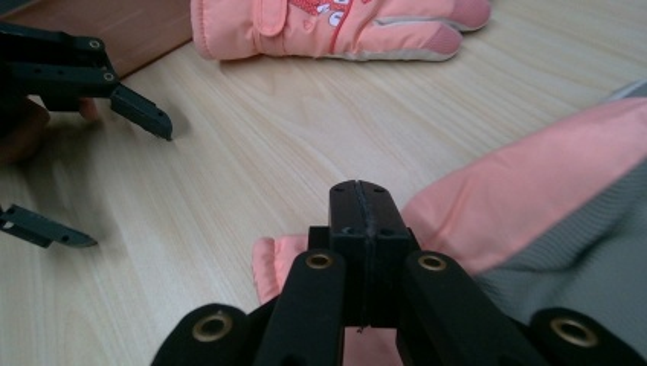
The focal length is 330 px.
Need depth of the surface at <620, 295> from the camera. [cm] 11.3 cm
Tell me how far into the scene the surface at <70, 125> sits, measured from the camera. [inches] 10.4 in
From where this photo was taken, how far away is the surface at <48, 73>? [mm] 185 mm
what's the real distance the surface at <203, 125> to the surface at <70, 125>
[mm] 123 mm
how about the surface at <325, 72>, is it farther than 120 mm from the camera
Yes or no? Yes
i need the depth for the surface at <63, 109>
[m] 0.219 m
